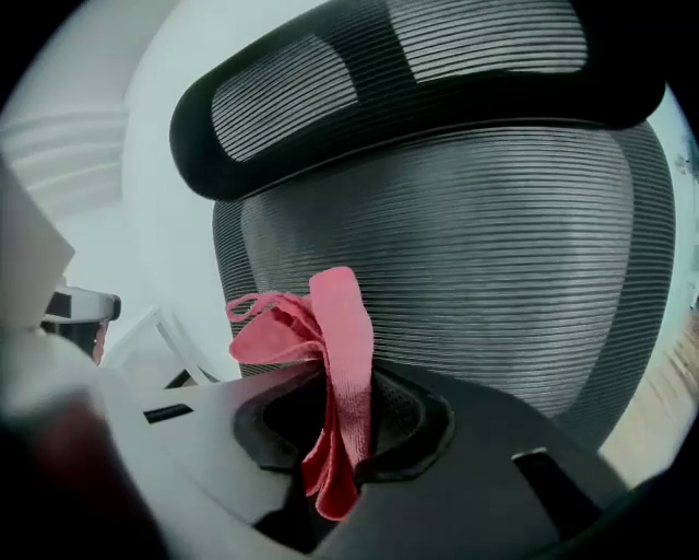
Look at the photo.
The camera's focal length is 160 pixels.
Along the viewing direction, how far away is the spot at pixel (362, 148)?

Approximately 3.8 inches.

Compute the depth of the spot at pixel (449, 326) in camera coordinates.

Roughly 3.7 inches from the viewpoint.

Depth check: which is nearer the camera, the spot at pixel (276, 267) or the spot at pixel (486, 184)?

The nearer one is the spot at pixel (486, 184).

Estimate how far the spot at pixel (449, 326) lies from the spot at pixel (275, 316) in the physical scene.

Roughly 4.8 inches in a straight line.

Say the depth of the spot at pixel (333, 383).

That's 3.1 inches.

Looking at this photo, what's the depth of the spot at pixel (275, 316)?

4.7 inches from the camera.

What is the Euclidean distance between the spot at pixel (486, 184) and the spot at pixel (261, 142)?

Approximately 6.3 inches.

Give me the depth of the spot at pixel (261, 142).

3.9 inches, roughly.

